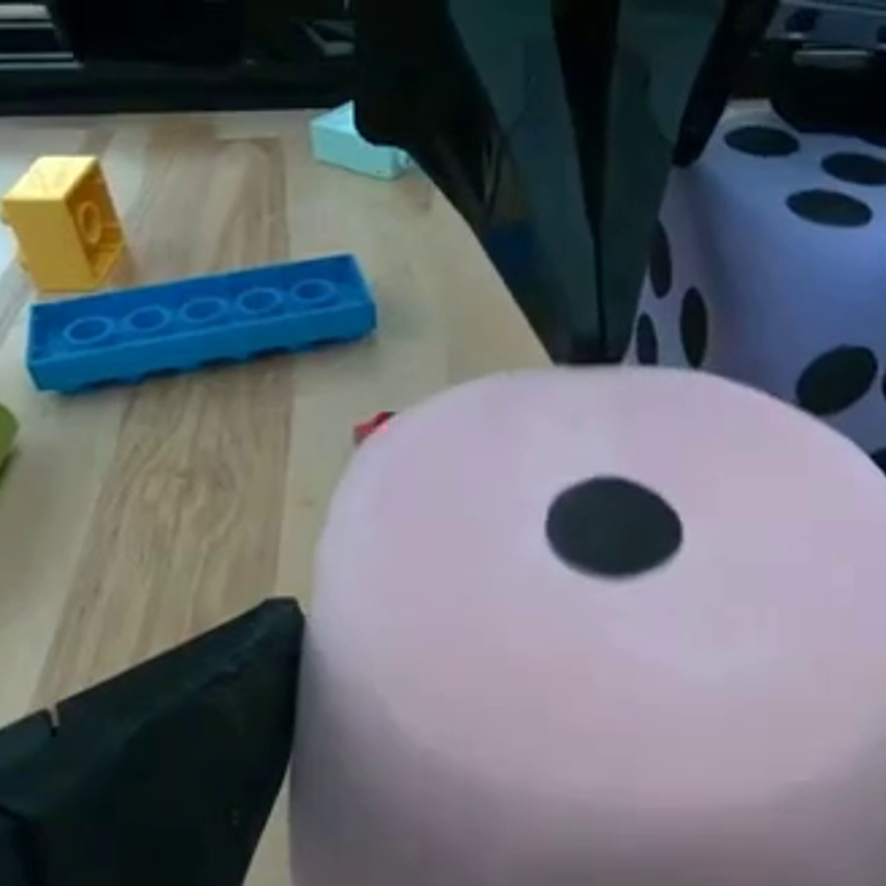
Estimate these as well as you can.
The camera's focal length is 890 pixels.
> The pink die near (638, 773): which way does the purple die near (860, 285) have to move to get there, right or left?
left
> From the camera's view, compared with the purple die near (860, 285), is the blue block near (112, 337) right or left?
left
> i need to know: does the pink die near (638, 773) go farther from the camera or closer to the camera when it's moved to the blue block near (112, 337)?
farther
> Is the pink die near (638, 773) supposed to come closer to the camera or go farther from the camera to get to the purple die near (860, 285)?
farther
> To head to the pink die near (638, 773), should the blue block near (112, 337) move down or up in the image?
down
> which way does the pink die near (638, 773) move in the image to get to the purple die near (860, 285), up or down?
up
